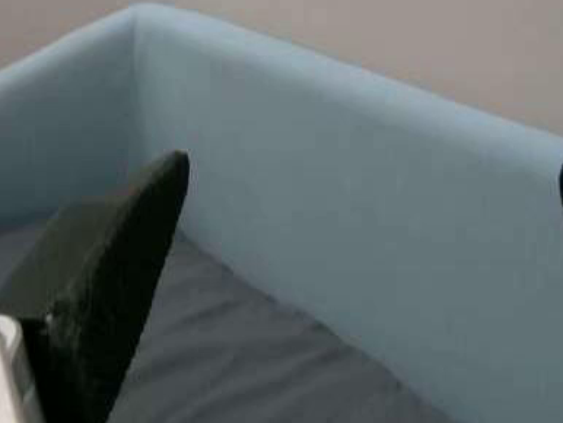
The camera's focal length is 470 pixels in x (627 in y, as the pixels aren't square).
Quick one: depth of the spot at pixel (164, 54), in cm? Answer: 106.0
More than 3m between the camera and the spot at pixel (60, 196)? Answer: No
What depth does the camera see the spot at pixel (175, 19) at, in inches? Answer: 41.4
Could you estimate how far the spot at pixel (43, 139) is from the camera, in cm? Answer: 97.3
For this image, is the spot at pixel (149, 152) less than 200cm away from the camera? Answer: Yes
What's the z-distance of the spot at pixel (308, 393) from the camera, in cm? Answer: 64.0
